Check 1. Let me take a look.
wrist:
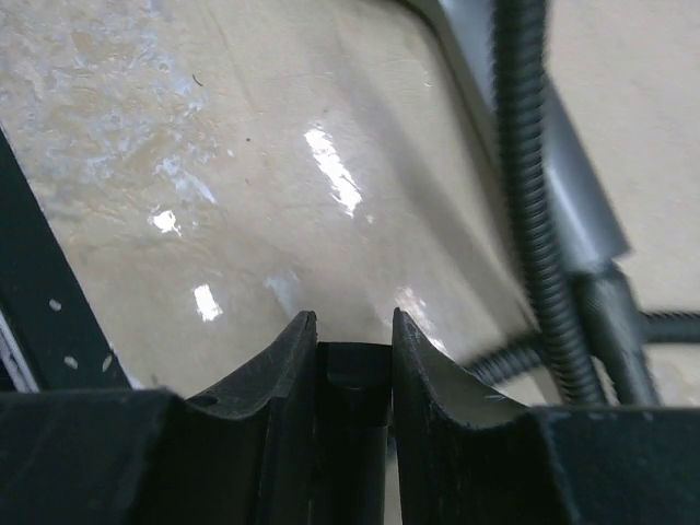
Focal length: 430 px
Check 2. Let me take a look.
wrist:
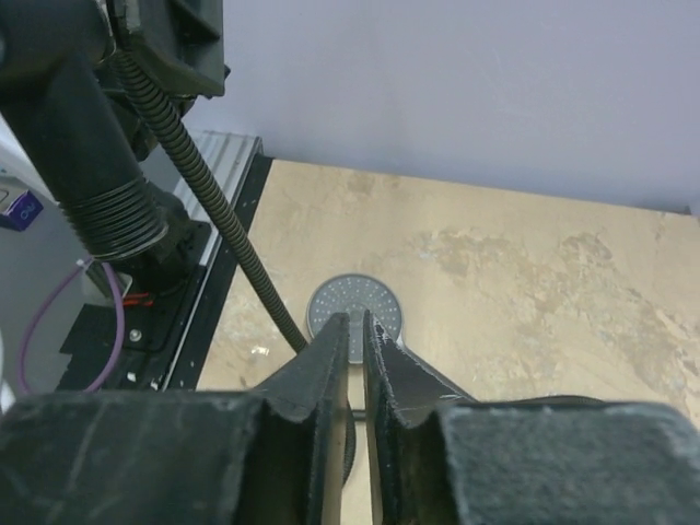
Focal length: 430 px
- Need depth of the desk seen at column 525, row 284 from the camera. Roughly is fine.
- 0.60 meters
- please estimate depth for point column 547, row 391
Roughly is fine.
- 0.52 meters
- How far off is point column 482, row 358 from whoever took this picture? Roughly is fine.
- 0.53 meters
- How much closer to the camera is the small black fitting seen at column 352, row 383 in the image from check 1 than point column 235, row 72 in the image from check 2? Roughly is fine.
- 0.50 meters
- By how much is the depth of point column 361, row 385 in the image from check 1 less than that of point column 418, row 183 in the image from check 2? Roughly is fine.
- 0.57 meters
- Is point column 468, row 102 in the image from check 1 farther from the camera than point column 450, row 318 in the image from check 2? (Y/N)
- N
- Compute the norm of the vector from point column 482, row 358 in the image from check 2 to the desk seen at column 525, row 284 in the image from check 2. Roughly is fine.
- 0.14 meters
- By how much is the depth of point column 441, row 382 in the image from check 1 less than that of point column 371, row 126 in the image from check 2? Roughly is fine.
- 0.59 meters
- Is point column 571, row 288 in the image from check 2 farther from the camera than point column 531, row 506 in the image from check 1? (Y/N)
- Y
